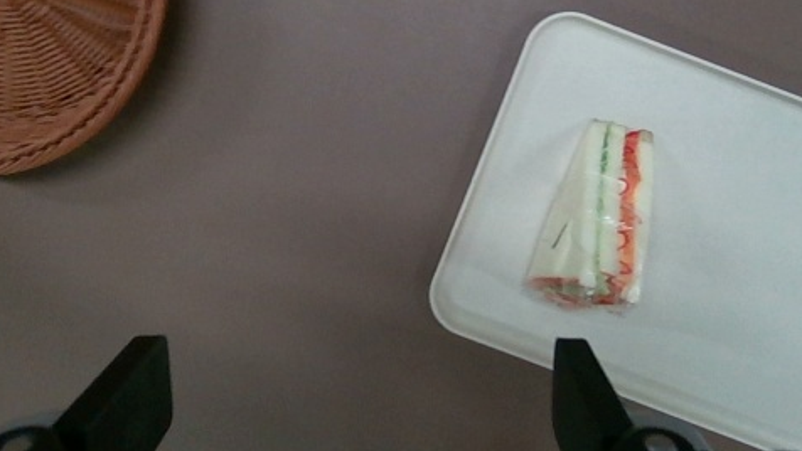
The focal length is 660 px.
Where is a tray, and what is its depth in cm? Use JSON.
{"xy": [782, 229], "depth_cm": 50.0}
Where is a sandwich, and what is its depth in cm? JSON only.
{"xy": [597, 217], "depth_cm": 43.6}
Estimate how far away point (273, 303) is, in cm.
52.8
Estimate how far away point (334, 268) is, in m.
0.52
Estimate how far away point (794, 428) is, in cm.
51.1
